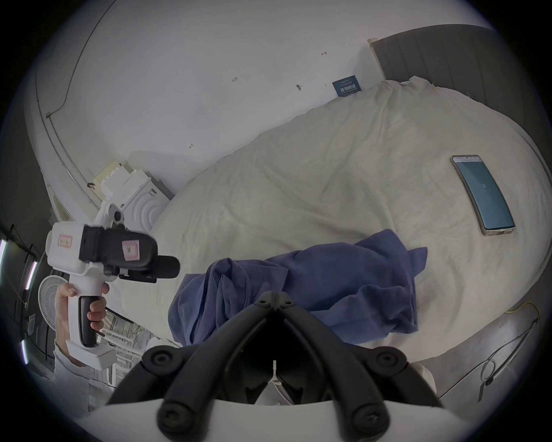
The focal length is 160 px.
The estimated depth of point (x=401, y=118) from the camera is 11.6 inches.
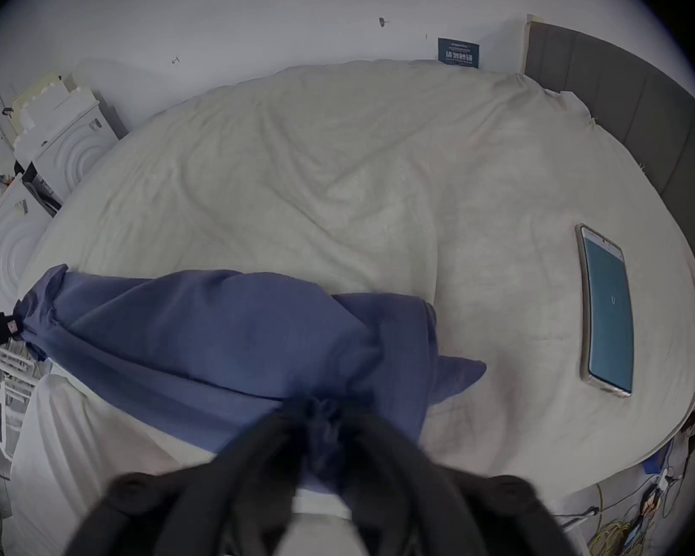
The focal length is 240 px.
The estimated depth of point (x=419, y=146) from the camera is 9.8 inches.
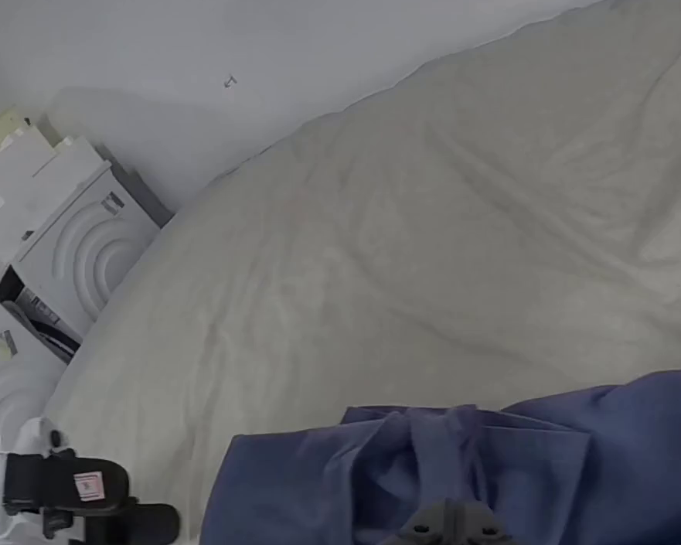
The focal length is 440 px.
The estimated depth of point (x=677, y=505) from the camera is 4.7 inches.
